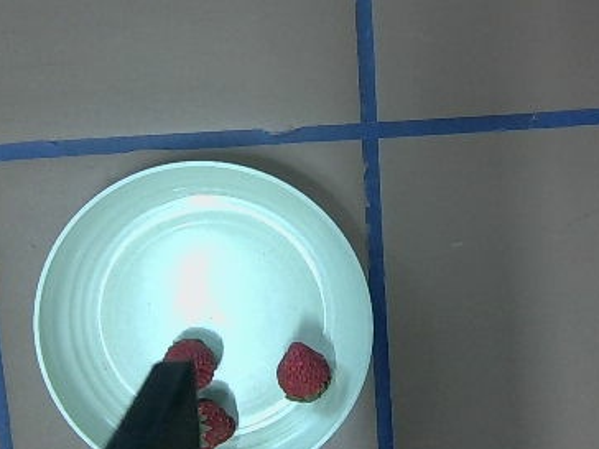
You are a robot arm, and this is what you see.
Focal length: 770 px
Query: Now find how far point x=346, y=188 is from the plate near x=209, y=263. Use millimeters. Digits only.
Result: 94
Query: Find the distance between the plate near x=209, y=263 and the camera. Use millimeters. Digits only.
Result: 470
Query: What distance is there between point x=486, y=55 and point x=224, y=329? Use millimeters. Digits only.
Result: 229
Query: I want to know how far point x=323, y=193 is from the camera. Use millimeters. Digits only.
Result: 466
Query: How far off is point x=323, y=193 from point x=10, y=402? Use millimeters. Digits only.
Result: 233
